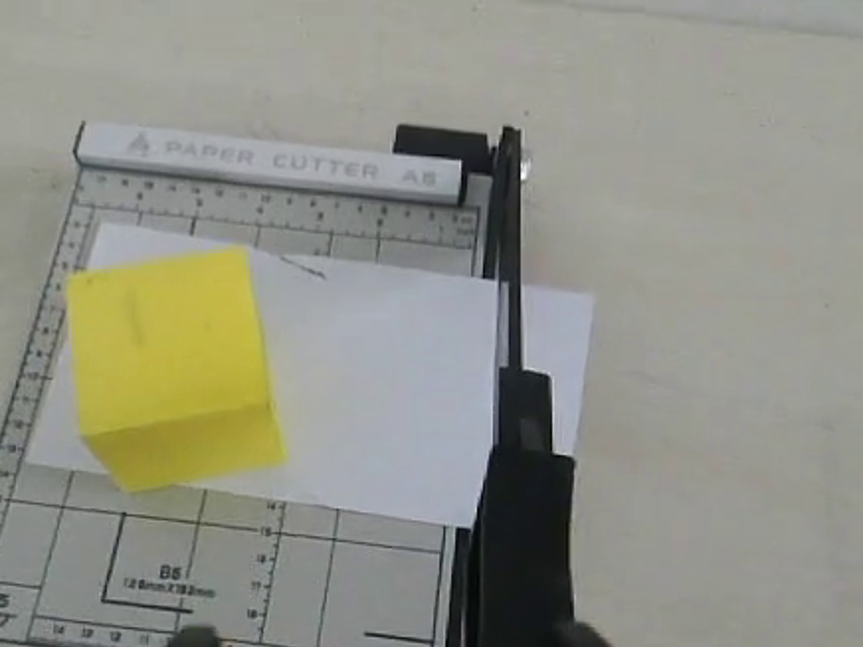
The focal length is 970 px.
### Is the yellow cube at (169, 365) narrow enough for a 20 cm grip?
yes

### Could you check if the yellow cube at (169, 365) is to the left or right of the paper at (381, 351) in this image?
left

